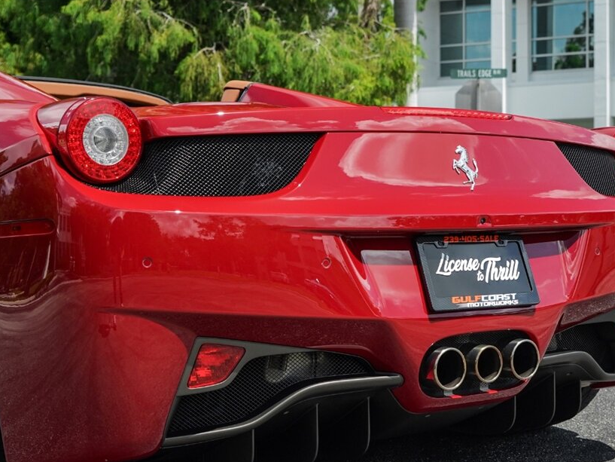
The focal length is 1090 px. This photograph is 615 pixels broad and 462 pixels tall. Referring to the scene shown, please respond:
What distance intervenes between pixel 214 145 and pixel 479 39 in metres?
35.2

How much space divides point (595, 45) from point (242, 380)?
110 ft

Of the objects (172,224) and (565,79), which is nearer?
(172,224)

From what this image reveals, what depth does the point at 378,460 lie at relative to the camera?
11.7 ft

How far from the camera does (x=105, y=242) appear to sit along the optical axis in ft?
8.05

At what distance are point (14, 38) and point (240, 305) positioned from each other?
19.0 meters

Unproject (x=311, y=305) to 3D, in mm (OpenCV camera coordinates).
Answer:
(9, 178, 2594)

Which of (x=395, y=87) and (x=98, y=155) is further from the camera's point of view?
(x=395, y=87)

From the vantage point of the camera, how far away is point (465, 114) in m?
3.03

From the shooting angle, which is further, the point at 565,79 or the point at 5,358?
the point at 565,79

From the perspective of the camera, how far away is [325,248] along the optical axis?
8.59 ft

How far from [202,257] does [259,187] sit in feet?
0.87

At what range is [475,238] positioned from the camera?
287cm

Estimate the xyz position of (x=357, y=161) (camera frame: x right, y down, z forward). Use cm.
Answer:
(13, -18, 277)

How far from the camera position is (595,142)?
3380 millimetres

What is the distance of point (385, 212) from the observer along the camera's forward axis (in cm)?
270

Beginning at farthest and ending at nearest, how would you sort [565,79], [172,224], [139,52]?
[565,79] > [139,52] > [172,224]

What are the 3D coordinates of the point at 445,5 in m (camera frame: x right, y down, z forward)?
(4.72, -7.72, 37.44)

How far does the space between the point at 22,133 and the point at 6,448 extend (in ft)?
2.51

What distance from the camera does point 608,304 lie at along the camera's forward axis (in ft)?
10.4

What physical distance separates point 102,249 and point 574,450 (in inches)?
77.4

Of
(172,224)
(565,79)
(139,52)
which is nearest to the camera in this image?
(172,224)

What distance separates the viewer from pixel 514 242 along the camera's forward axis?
2.96 metres
